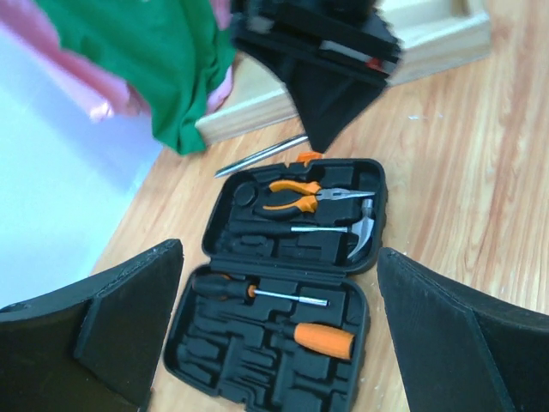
Input: tool tip to the thin screwdriver near (218, 287), distance please
Use inches. Reply in plain English.
Output: The thin screwdriver near (218, 287) is located 11.8 inches from the end effector's fingertips.
Input: From the jaws, how far left or right is the tool case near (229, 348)? Use inches. Reply in plain English.
Output: The arm's lateral step to align the jaws with the tool case is 2.4 inches left.
Input: With 3.2 inches more along my pointing direction, would I still be short of the hammer?
Output: yes
Input: How far from the camera would you say the orange-handled pliers is? Use inches. Reply in plain English.
Output: The orange-handled pliers are at a depth of 16.8 inches.
Input: What lateral offset do the fingertips have to make up to be aligned with the orange-handled pliers? Use inches. Reply in plain English.
Output: Centering the tool tip on the orange-handled pliers calls for a sideways translation of 1.2 inches right.
